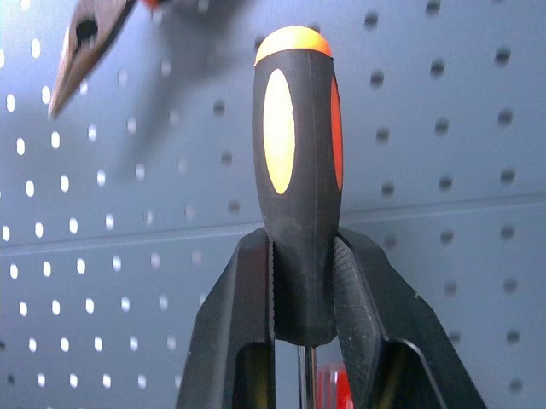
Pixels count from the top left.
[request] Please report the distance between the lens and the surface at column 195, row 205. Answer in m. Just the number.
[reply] 0.188
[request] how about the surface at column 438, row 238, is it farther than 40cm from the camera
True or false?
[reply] False.
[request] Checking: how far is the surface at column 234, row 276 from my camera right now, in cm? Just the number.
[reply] 7.1
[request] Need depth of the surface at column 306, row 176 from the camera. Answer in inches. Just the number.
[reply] 3.2
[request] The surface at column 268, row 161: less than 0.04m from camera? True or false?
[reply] False.
